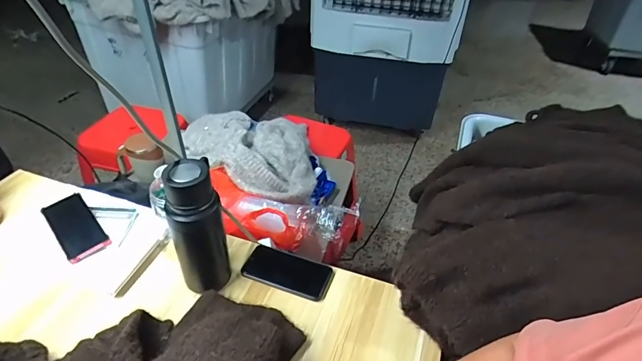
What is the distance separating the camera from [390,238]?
169.6cm

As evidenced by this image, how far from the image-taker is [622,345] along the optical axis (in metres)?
0.26

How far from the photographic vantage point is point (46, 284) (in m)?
0.70

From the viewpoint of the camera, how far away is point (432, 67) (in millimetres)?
2192

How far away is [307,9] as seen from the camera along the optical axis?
202.7cm

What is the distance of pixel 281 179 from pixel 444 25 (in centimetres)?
118.3

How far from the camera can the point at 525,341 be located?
1.218ft

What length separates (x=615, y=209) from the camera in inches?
24.68

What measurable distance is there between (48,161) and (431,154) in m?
1.88

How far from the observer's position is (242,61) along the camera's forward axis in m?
2.03

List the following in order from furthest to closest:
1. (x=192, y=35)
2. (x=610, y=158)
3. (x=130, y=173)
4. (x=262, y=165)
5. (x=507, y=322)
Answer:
(x=192, y=35) > (x=130, y=173) > (x=262, y=165) > (x=610, y=158) > (x=507, y=322)

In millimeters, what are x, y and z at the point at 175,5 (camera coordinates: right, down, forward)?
(-529, -631, 1470)

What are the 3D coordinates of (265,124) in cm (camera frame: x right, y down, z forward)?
(-15.9, -16.1, 115.8)

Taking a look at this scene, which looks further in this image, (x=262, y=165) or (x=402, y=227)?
(x=402, y=227)

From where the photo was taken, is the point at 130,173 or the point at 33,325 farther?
the point at 130,173

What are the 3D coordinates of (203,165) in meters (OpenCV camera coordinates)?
(-0.175, -0.022, 0.606)

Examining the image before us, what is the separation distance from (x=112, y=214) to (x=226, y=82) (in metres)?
1.33

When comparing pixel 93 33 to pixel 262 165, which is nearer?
pixel 262 165

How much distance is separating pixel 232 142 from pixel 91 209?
1.209 feet

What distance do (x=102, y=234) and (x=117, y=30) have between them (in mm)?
1146

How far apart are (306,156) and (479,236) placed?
0.52 metres

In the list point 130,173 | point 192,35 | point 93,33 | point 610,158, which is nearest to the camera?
point 610,158

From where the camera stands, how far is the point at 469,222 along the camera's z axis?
72.0 centimetres
